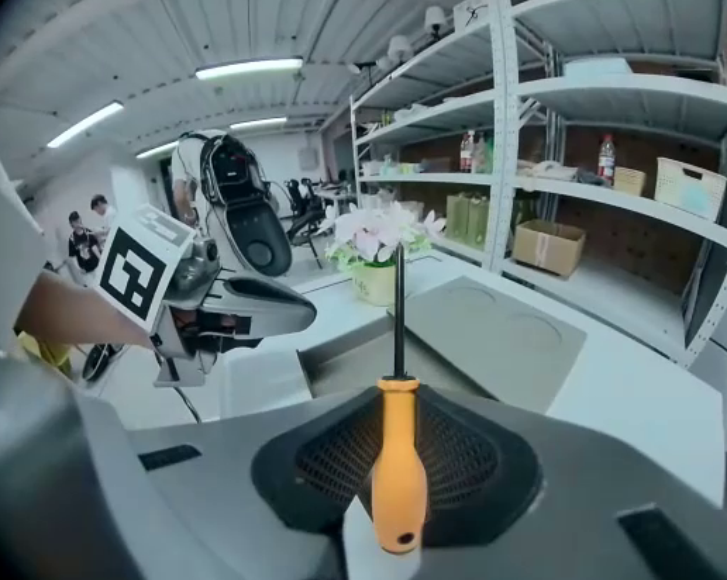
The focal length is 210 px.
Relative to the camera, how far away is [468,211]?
1.086m

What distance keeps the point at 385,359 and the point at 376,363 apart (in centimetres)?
1.3

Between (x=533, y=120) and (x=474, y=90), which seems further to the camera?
(x=474, y=90)

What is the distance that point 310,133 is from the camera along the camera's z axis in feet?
17.922

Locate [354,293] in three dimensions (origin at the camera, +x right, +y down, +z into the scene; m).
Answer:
(-0.021, 0.008, 0.475)

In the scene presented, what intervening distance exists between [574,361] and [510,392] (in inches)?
4.00

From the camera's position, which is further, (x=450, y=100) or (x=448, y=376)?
(x=450, y=100)

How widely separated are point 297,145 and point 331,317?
6885mm

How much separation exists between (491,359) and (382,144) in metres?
2.732

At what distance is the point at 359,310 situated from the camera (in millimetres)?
414

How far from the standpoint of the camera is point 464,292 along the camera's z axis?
334mm

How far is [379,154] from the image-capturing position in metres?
2.363

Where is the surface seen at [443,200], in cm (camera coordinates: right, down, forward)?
(78.9, -91.5, 196.1)

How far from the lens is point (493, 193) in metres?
0.855

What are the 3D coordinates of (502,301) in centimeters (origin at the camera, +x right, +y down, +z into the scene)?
(21.7, 2.0, 29.3)

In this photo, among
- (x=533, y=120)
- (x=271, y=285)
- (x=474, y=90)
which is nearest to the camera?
(x=271, y=285)

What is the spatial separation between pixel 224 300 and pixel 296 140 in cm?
704.2

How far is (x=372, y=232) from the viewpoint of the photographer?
0.334m

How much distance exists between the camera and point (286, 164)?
5.571m

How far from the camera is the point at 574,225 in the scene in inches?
36.17

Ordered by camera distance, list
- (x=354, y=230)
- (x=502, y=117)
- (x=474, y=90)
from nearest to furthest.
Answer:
(x=354, y=230) → (x=502, y=117) → (x=474, y=90)

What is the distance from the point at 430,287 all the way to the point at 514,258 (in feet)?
2.290
